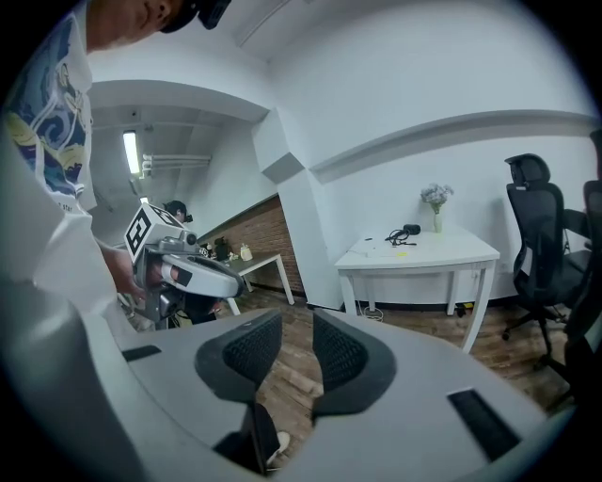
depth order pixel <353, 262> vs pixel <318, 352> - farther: Pixel <353, 262>.
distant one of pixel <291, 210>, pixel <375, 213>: Pixel <291, 210>.
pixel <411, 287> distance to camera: 105 cm.
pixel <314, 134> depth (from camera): 111 cm.
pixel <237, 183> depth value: 210 cm.
